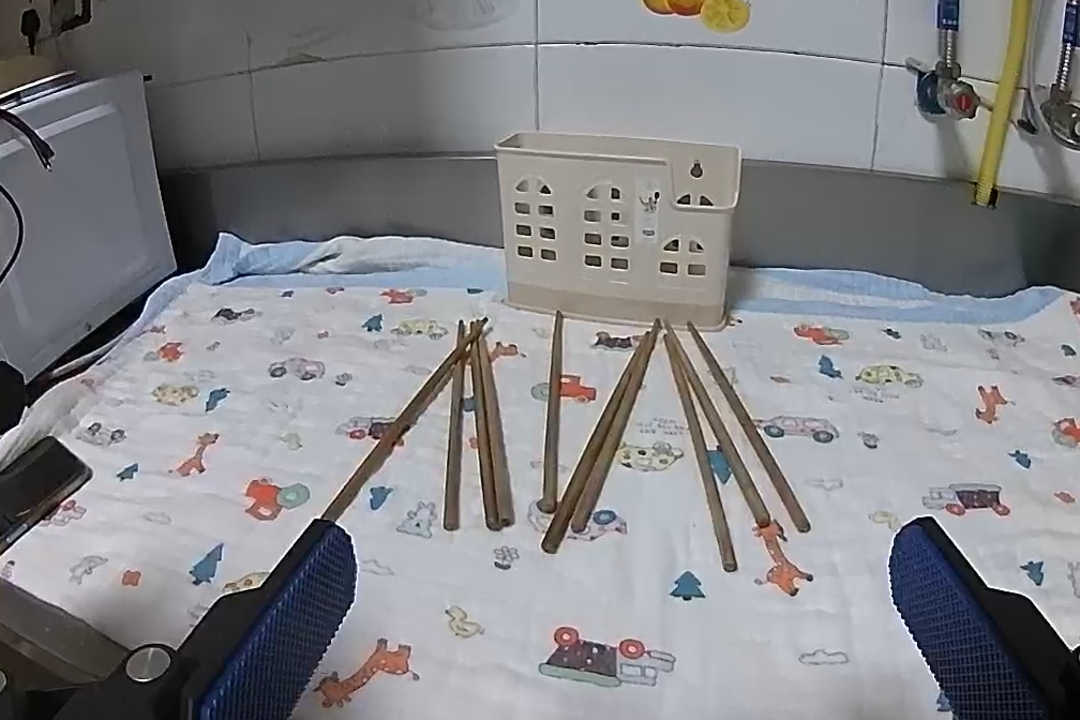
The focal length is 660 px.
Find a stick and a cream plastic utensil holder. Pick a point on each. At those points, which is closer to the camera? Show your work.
Stick: at (746, 421), depth ≈ 42.8 cm
Cream plastic utensil holder: at (615, 227), depth ≈ 51.5 cm
Comparison: 42.8 < 51.5
Closer to the camera: stick
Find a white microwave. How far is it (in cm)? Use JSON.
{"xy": [96, 246], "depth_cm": 50.9}
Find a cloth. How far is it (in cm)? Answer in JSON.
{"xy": [609, 677], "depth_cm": 26.2}
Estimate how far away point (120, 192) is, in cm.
53.0
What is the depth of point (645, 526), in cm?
34.7
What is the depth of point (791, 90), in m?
0.582
